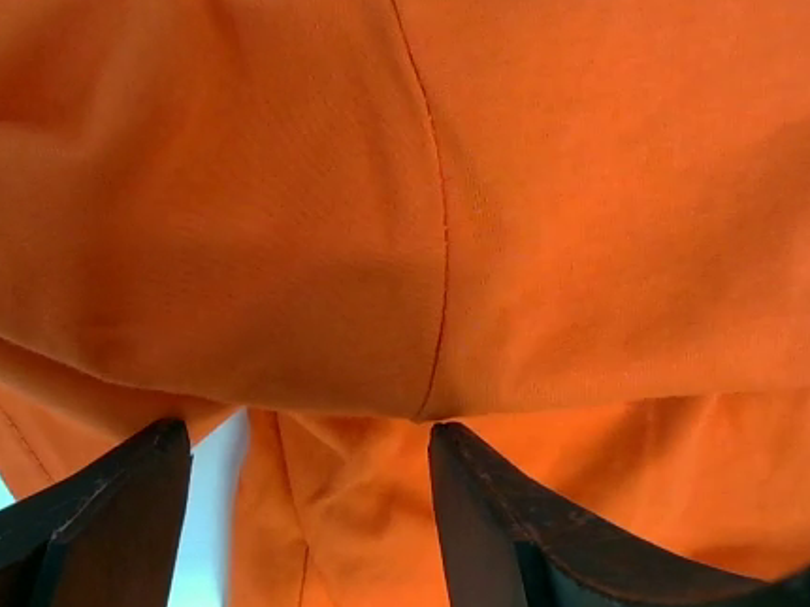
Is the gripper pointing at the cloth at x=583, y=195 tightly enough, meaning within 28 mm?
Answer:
no
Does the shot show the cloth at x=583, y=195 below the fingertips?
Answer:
no
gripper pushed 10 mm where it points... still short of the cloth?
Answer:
yes
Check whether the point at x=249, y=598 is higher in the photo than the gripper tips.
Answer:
no
